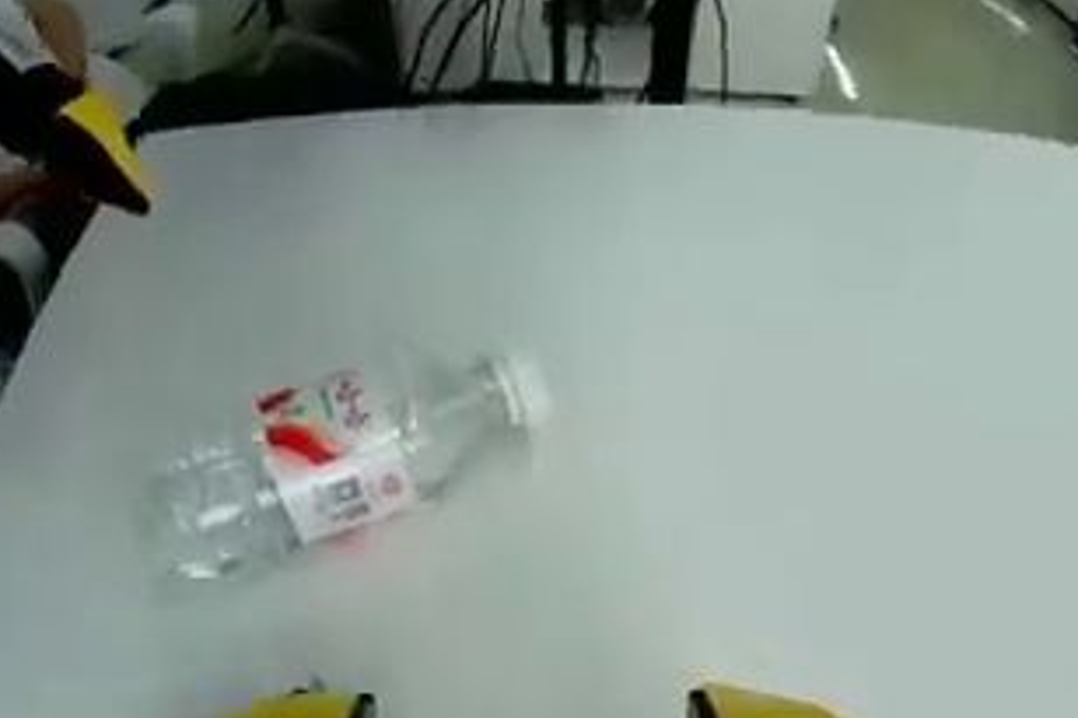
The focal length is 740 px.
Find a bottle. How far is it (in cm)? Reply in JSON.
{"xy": [341, 453], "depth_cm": 26.4}
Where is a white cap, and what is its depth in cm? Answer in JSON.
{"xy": [519, 376], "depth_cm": 30.2}
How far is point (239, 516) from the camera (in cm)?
26.0
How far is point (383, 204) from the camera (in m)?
0.442
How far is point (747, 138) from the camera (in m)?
0.491
